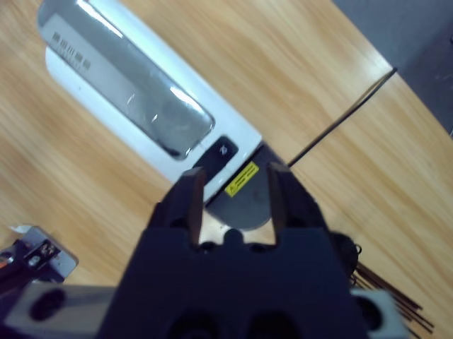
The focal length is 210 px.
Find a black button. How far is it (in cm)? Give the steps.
Location: (214, 159)
Edges: (207, 150), (223, 167)
Span in the image = sqrt((223 - 207)^2 + (167 - 150)^2) = 23 px
Real span ≈ 2.0 cm
Depth = focal length * real span / span in the image = 210 * 2.0 / 23 = 18.3 cm
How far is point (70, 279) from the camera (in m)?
0.40
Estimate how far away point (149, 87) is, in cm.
17.6
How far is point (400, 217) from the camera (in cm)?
43.1
